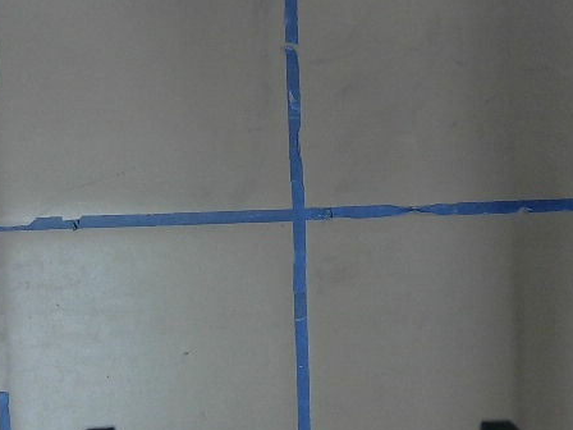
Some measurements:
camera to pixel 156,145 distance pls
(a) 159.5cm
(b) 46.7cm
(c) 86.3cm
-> b
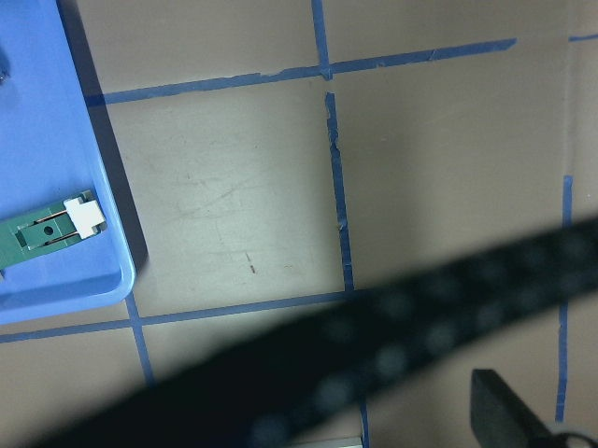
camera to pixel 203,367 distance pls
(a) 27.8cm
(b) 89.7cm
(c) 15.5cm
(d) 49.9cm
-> d
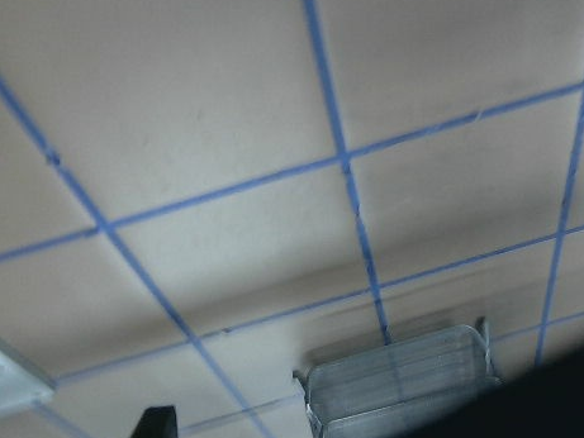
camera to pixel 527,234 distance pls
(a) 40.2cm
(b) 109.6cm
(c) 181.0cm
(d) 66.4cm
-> d
